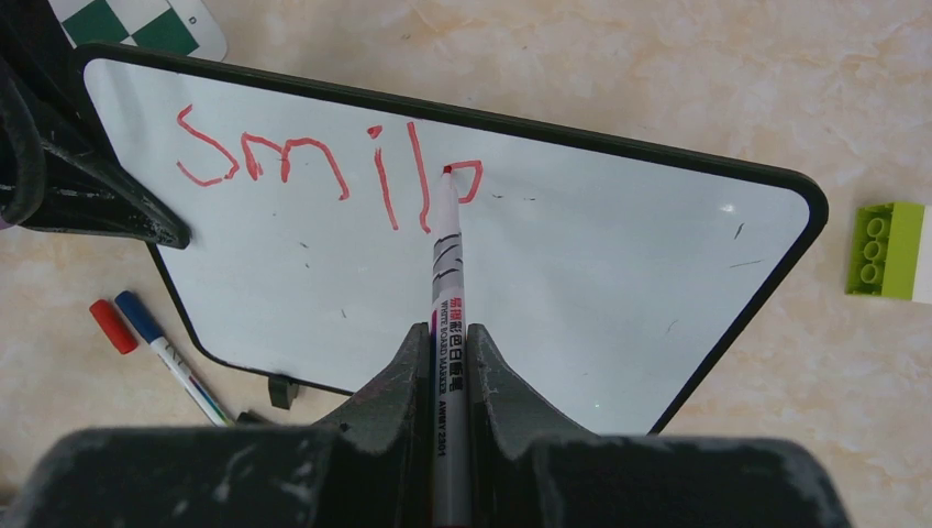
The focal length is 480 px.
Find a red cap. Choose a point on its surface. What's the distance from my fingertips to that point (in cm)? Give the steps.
Where the fingertips would meet: at (453, 333), depth: about 14.9 cm
Red cap: at (104, 314), depth: about 33.8 cm
Forward = object depth - fingertip depth = 33.8 - 14.9 = 18.9 cm
Right of the fingertips: about -25.6 cm
Down from the fingertips: about 1.3 cm
Total distance = sqrt(forward^2 + right^2 + down^2) = sqrt(18.9^2 + (-25.6)^2 + 1.3^2) = 31.8 cm
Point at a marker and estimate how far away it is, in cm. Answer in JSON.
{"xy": [134, 310], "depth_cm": 33.7}
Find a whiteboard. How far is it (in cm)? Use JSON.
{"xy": [625, 250], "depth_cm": 20.0}
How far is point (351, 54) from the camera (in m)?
0.35
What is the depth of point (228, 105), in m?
0.19
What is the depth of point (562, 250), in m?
0.21
